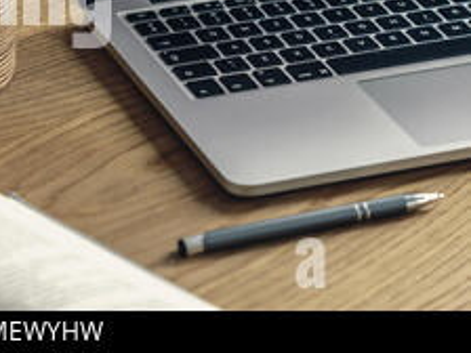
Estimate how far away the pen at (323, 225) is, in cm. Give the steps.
Edge pixels: (176, 248), (441, 198)
Physical size parallel to the image plane ≈ 13.2 cm
Size in pixels = √((441 − 176)² + (248 − 198)²) = 270 px
Focal length ≈ 2690 px
Depth = focal length × physical size / size in pixels = 2690 × 13.2 / 270 = 131.5 cm
